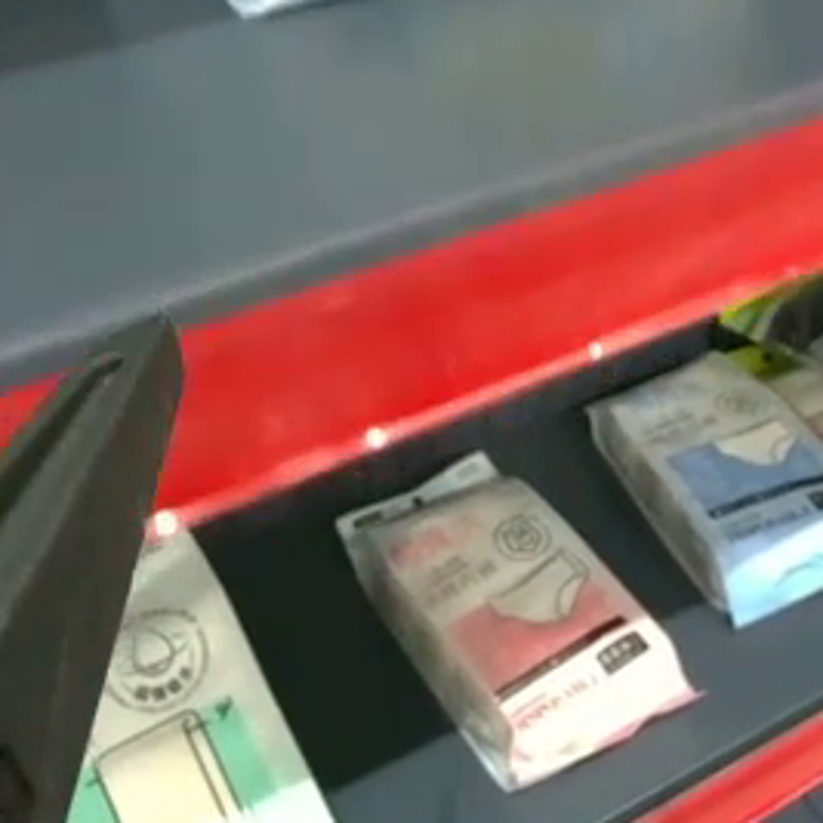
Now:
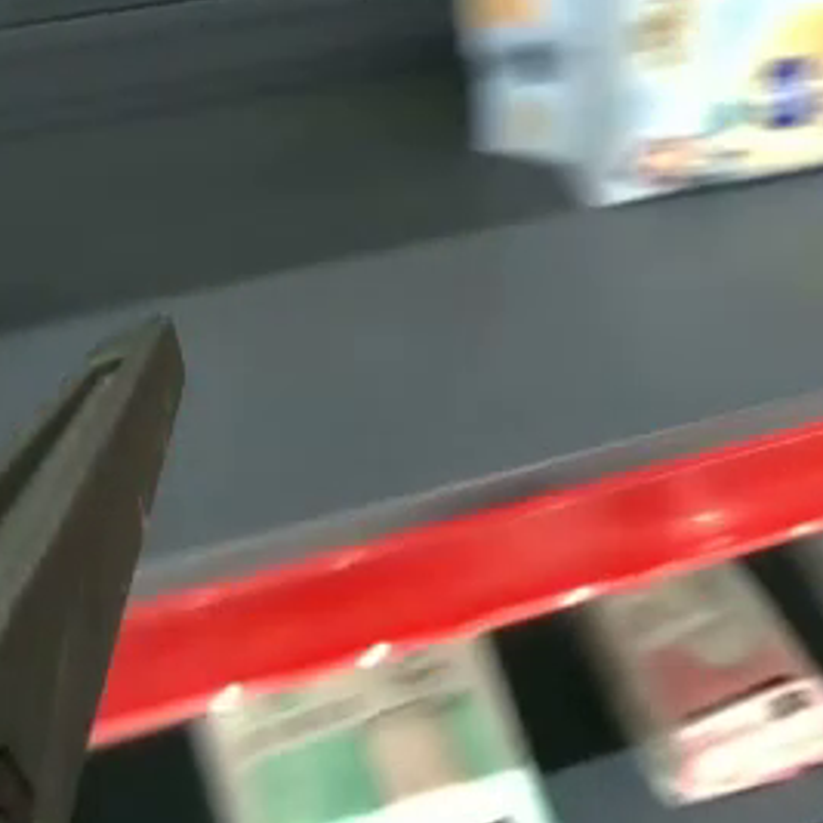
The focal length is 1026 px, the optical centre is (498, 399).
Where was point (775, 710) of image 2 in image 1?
[610, 659]
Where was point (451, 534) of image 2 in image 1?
out of view
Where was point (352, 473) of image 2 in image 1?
out of view
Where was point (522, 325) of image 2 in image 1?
[119, 163]
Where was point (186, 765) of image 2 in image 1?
out of view
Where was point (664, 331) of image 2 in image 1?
[315, 144]
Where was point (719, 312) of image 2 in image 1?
[393, 115]
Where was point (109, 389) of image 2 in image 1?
on the gripper
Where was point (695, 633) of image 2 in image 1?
[510, 590]
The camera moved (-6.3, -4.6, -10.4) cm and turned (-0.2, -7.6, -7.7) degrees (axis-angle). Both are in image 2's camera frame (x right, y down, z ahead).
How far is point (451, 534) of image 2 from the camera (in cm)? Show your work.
Same point in image 1: out of view, so can't triangulate
Depth by eye ~ 33.0 cm
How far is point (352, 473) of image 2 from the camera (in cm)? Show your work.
Same point in image 1: out of view, so can't triangulate
Depth by eye ~ 33.8 cm
